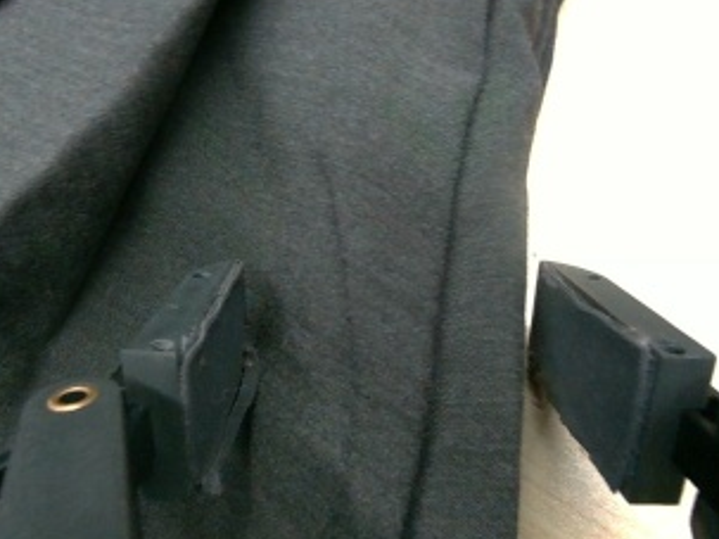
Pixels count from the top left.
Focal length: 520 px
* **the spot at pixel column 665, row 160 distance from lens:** 13 centimetres.
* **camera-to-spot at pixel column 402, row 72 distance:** 13 centimetres.
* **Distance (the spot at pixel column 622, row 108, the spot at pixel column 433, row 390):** 10 centimetres.
